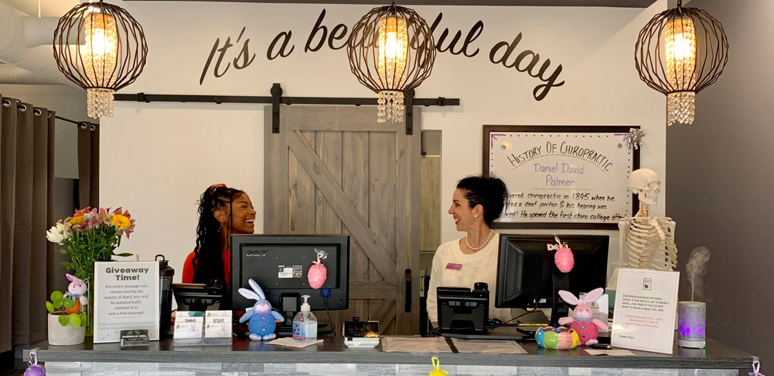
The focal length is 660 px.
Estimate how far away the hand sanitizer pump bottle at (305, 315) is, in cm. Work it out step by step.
Opposite edges: (305, 294), (304, 341)
Actual size ≈ 19.8 cm
Apparent size = √((305 - 304)² + (341 - 294)²) = 47 px
Distance from the camera = focal length · actual size / apparent size = 660 · 19.8 / 47 = 278.0 cm
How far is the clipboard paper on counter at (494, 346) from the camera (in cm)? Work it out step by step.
Opposite edges: (453, 345), (523, 348)
Actual size ≈ 28.7 cm
Apparent size = √((523 - 453)² + (348 - 345)²) = 70 px
Distance from the camera = focal length · actual size / apparent size = 660 · 28.7 / 70 = 270.6 cm
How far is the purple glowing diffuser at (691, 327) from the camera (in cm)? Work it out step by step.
Opposite edges: (692, 301), (691, 348)
Actual size ≈ 19.5 cm
Apparent size = √((692 - 691)² + (348 - 301)²) = 47 px
Distance from the camera = focal length · actual size / apparent size = 660 · 19.5 / 47 = 273.8 cm
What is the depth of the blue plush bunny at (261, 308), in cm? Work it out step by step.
Opposite edges: (238, 289), (275, 338)
Actual size ≈ 26.4 cm
Apparent size = √((275 - 238)² + (338 - 289)²) = 61 px
Distance from the camera = focal length · actual size / apparent size = 660 · 26.4 / 61 = 285.6 cm
